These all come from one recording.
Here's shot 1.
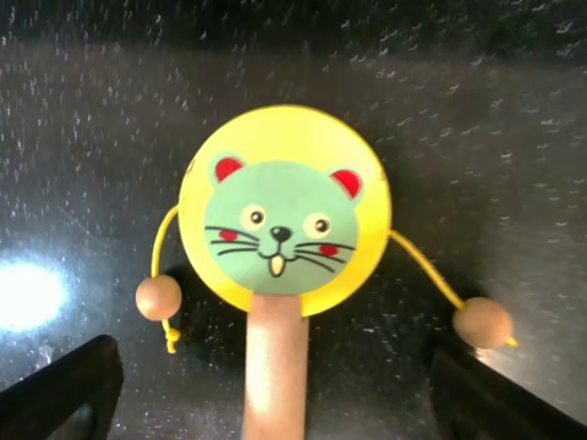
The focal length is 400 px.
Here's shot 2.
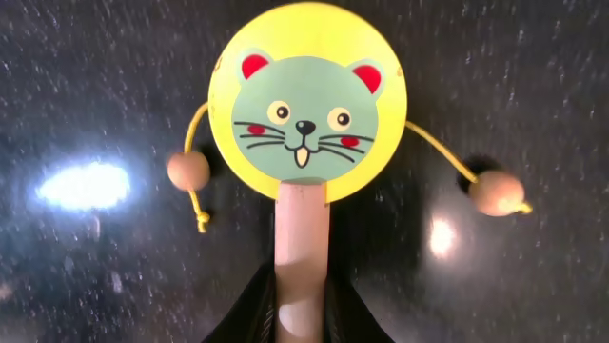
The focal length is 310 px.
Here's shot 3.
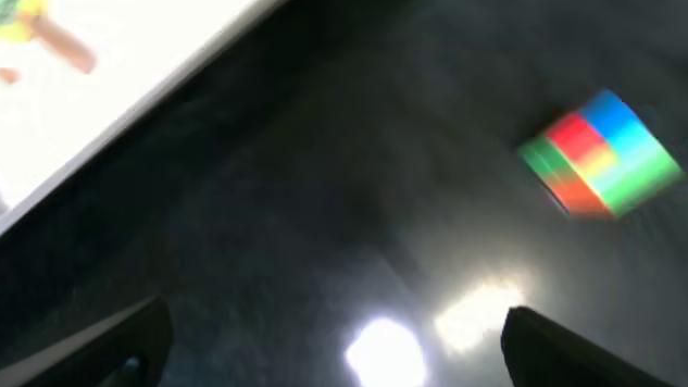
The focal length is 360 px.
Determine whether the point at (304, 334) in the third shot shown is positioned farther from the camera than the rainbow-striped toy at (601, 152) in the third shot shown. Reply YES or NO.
YES

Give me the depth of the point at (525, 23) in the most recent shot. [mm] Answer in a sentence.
The depth of the point at (525, 23) in the most recent shot is 287 mm.

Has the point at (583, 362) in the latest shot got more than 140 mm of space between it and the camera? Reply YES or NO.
NO

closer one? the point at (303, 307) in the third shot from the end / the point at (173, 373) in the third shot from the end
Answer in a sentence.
Of the two, the point at (303, 307) in the third shot from the end and the point at (173, 373) in the third shot from the end, the one nearest the camera is the point at (303, 307) in the third shot from the end.

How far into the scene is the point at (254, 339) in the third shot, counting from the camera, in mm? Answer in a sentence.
The point at (254, 339) in the third shot appears at a camera distance of 284 mm.

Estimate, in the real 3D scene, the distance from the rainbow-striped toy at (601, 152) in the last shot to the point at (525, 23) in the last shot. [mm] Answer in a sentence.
The rainbow-striped toy at (601, 152) in the last shot and the point at (525, 23) in the last shot sit about 129 mm from each other.

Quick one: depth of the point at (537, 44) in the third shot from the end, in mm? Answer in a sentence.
From the lens, the point at (537, 44) in the third shot from the end is about 93 mm away.

